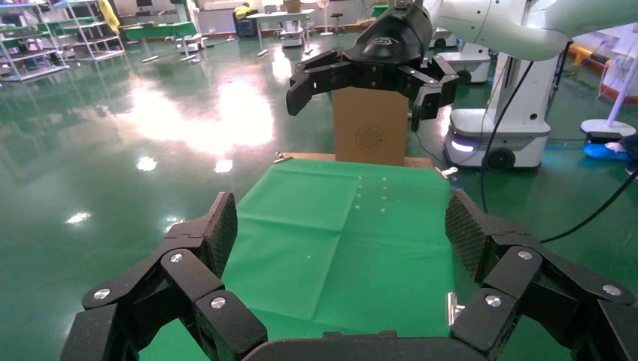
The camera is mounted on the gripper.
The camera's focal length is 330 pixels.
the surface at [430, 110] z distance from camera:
25.6cm
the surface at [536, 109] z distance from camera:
189.8cm
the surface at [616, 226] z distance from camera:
168.3cm
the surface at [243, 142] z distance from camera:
283.4cm
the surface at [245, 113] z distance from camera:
336.6cm
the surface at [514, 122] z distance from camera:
196.0cm
